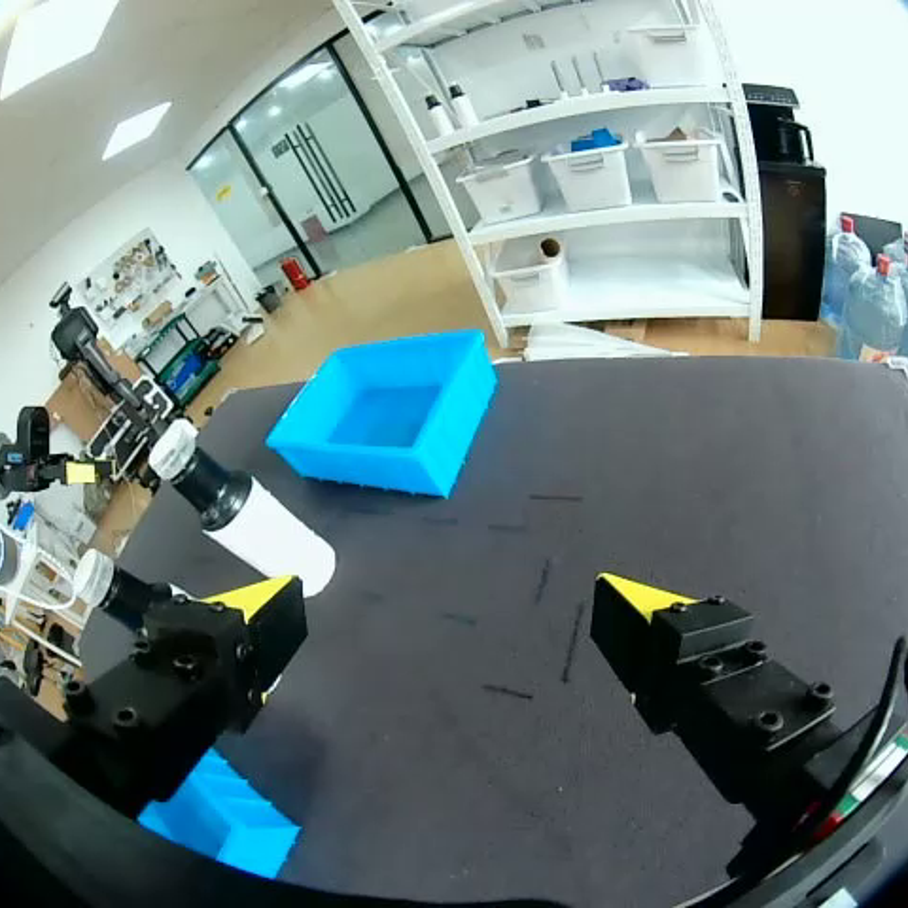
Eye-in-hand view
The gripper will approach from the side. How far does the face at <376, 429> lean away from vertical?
88 degrees
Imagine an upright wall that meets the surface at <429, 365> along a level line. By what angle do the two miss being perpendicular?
83 degrees
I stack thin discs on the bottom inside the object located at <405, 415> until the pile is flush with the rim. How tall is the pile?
6.7 centimetres
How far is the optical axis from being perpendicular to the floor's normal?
43 degrees
